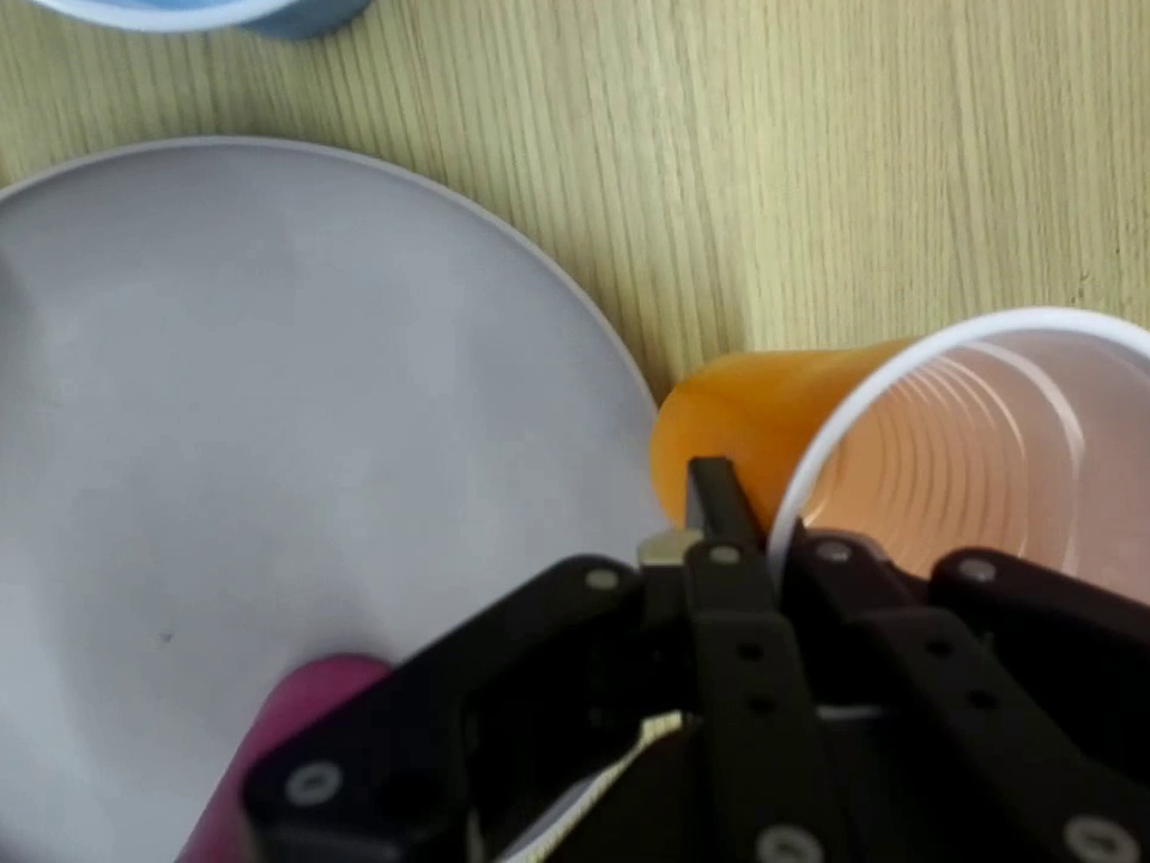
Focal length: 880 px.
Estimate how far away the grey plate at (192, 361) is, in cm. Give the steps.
Actual size ≈ 16.8 cm
Edges: (9, 188), (319, 653)
Apparent size = sqrt((319 - 9)^2 + (653 - 188)^2) = 559 px
Distance = focal length * actual size / apparent size = 880 * 16.8 / 559 = 26.4 cm
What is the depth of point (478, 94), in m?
0.262
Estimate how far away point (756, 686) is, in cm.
9.3
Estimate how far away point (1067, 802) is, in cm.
7.3
